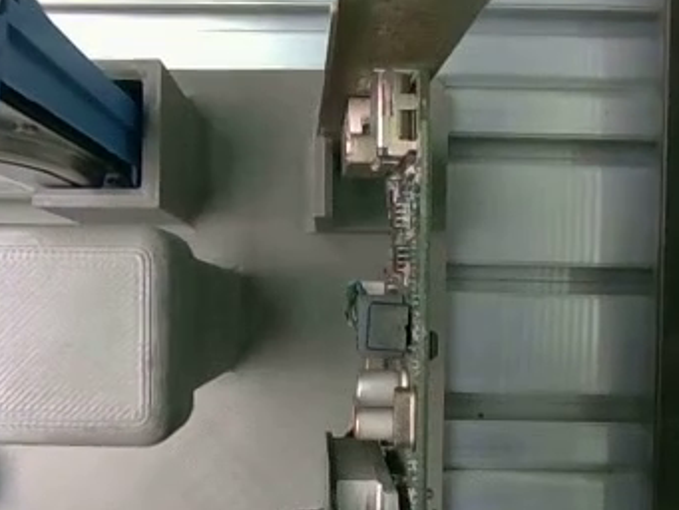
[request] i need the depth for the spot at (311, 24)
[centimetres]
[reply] 25.0 centimeters
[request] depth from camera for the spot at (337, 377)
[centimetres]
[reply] 23.9 centimeters
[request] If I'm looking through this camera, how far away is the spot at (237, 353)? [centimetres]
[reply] 23.7 centimeters
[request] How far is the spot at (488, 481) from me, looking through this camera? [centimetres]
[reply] 24.2 centimeters
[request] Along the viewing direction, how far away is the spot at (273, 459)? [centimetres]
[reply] 23.7 centimeters
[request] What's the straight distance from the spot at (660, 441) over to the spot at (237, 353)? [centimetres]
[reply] 12.8 centimeters
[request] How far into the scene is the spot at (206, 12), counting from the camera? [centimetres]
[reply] 25.1 centimeters
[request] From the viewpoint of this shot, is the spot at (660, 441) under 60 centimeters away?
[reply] yes
